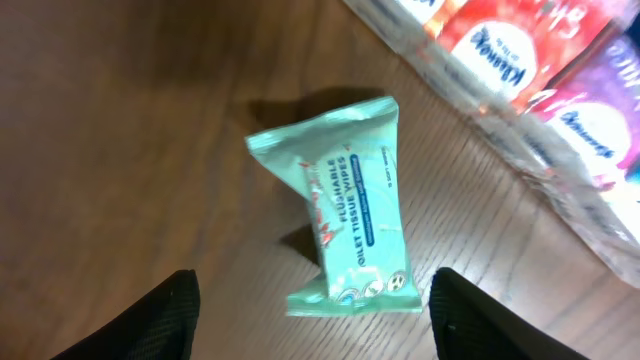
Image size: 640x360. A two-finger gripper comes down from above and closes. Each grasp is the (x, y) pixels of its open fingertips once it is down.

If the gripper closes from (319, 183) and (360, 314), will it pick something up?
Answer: No

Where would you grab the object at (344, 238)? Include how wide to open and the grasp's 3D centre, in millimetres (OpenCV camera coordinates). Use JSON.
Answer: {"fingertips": [[294, 225], [412, 207]], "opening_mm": 72, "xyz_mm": [22, 23, 196]}

